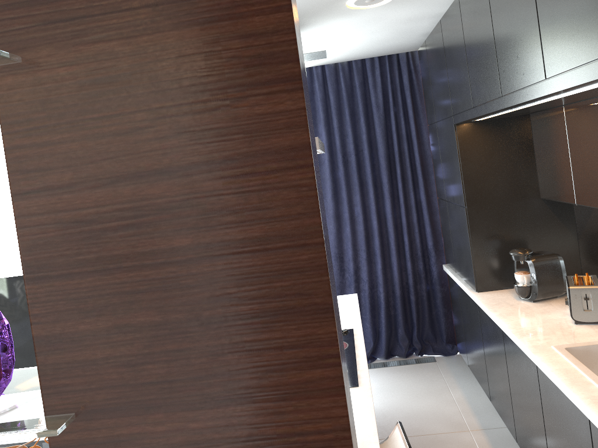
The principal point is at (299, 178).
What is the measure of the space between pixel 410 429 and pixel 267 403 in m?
3.20

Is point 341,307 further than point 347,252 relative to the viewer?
No

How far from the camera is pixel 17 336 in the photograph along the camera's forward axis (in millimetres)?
3305

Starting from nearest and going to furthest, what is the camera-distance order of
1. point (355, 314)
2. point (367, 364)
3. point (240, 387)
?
point (240, 387) < point (367, 364) < point (355, 314)

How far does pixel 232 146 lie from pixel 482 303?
3019 millimetres

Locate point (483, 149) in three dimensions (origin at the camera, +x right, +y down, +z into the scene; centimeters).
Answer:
(119, -19, 332)

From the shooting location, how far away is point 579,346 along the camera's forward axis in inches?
90.9

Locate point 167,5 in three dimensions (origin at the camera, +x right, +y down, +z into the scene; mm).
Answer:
(-114, -150, 448)

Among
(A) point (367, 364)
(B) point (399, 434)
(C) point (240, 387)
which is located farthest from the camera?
(A) point (367, 364)

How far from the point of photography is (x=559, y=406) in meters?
2.16

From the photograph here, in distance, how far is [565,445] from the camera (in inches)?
84.4

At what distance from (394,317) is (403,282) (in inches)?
12.3

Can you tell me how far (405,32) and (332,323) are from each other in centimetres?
339

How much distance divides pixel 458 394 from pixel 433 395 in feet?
0.56

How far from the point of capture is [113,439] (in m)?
0.46

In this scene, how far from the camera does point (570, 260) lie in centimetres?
331

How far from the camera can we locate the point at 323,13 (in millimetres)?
2844

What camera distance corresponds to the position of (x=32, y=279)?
0.47m

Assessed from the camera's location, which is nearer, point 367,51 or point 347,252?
point 367,51

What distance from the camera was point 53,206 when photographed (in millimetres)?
462

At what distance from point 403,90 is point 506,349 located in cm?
230

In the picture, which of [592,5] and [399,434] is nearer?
[592,5]

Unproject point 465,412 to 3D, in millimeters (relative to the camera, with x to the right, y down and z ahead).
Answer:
(1080, 1527, 3352)
